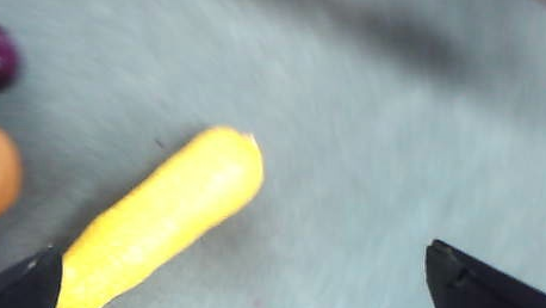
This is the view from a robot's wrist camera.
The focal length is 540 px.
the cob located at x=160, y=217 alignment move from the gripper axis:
4.3 centimeters to the left and 5.5 centimeters down
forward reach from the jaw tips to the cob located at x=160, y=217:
12.9 centimeters
